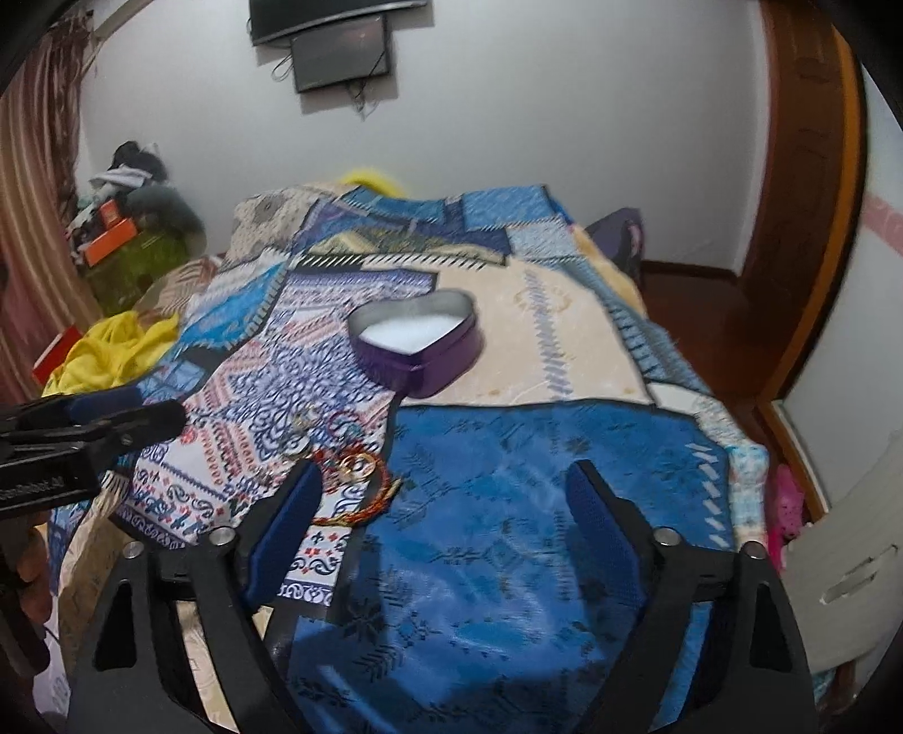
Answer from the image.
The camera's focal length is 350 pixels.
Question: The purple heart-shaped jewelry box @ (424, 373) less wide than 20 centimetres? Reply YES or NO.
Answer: YES.

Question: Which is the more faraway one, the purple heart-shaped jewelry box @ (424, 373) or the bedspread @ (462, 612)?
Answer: The purple heart-shaped jewelry box.

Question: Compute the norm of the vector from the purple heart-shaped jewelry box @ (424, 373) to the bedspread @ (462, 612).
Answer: 14.0 centimetres.

